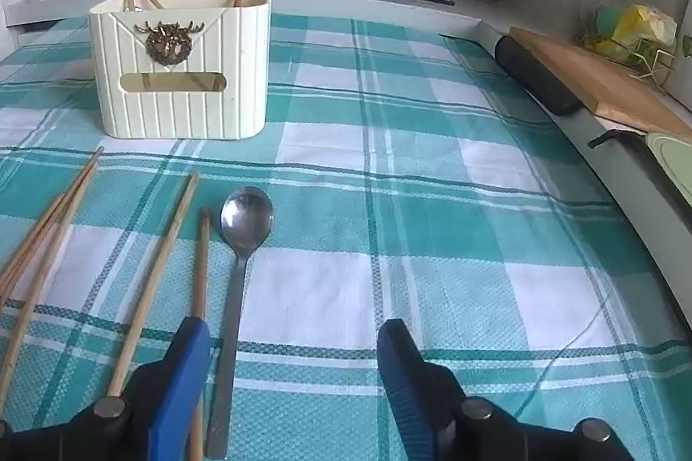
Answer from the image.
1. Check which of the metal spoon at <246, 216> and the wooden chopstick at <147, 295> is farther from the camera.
The metal spoon.
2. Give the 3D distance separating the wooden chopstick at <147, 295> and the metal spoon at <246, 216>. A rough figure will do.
3 inches.
